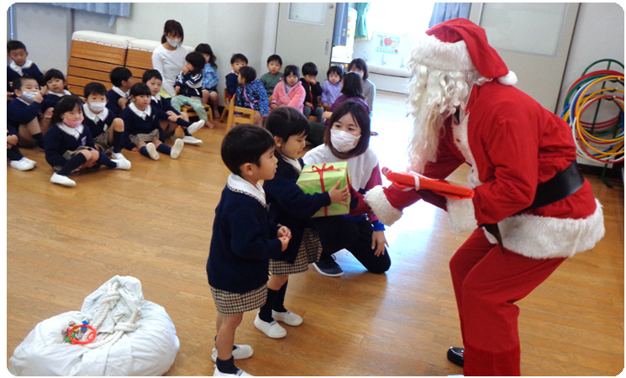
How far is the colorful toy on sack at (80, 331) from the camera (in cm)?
185.8
